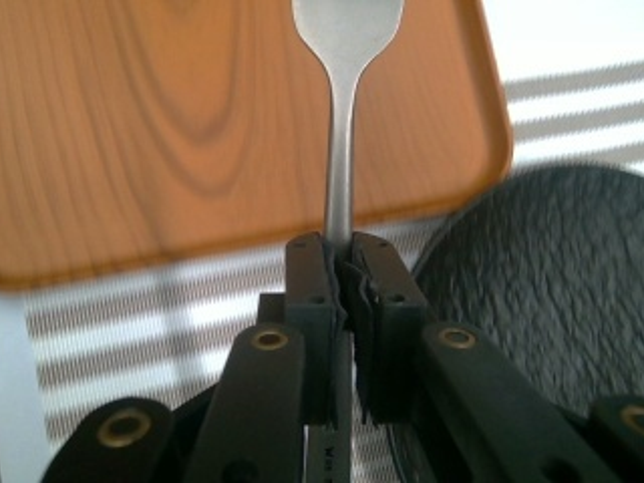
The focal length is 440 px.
Give me the depth of the silver metal fork seen at x=341, y=111.
=> approx. 3.5 inches
What's the camera-distance offset of the spot at pixel x=526, y=35 beyond the spot at pixel x=584, y=461?
=> approx. 7.8 inches
distance camera the spot at pixel x=373, y=210
=> approx. 8.6 inches
